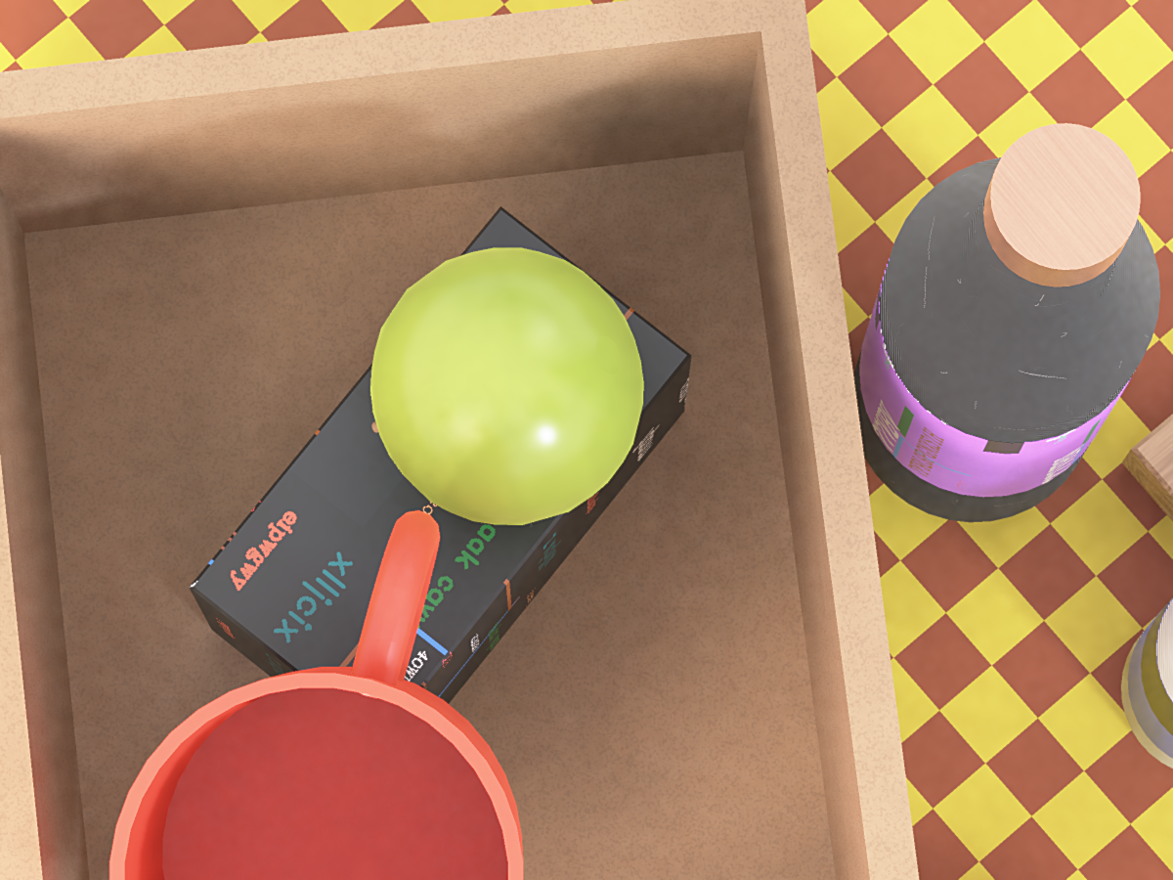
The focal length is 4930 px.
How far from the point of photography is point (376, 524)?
3.704 ft

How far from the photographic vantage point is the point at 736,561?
1.20 meters

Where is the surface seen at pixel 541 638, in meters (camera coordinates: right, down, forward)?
(-0.011, 0.048, 1.200)

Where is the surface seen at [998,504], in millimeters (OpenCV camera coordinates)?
(99, 15, 1182)

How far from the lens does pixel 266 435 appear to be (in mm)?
1208

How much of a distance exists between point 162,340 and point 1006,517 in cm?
21.2

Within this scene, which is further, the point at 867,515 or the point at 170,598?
the point at 170,598

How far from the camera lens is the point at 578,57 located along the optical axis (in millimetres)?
1109

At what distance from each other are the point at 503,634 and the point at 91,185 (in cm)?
14.7

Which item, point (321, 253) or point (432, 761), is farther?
point (321, 253)

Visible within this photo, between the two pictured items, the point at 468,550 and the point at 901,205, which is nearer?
the point at 468,550

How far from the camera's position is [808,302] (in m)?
1.09

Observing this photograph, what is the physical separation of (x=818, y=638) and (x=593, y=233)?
0.13m

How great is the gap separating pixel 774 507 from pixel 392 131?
136mm

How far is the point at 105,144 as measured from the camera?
3.730 feet

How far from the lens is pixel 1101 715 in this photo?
120.0cm

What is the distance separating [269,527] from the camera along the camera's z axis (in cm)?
112.9
